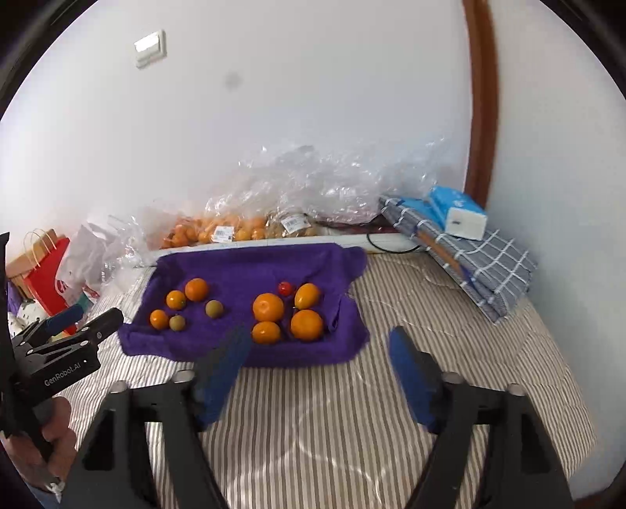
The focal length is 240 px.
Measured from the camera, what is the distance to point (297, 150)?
0.50 meters

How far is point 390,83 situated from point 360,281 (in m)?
0.45

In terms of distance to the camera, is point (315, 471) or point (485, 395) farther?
point (315, 471)

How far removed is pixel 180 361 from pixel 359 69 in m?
0.64

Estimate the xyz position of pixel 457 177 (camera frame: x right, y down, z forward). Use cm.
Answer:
(38.5, -24.4, 55.0)

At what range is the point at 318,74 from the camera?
15.63 inches

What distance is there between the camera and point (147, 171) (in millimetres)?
477

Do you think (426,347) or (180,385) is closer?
(180,385)

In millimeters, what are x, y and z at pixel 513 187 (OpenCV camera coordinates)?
(462, -185, 407)

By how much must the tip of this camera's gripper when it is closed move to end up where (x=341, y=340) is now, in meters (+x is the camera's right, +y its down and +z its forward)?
(0.026, 0.048, 0.138)

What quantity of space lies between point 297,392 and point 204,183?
50.7 cm

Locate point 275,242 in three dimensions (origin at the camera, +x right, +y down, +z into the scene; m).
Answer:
(-0.078, -0.045, 0.440)

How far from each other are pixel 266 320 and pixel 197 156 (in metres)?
0.43

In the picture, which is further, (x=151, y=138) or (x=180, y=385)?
(x=151, y=138)

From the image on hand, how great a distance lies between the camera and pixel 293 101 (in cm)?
43.3

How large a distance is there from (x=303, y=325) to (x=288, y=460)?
6.42 inches

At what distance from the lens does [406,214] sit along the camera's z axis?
40.3cm

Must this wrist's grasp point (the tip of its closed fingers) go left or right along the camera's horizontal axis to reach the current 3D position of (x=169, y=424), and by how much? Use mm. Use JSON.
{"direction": "left", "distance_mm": 47}

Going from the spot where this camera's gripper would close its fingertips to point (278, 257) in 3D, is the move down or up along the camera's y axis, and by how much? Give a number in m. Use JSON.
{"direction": "up", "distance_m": 0.052}

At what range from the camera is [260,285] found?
39.0 centimetres

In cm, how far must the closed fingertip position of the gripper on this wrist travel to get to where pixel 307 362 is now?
16.4

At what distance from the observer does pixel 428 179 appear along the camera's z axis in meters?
0.51

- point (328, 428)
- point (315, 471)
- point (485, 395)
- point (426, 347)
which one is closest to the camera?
point (485, 395)

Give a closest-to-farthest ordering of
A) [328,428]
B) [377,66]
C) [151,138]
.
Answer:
[328,428]
[377,66]
[151,138]

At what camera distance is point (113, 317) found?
0.15 meters

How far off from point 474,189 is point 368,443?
64.1 cm

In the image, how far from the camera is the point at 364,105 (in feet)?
1.46
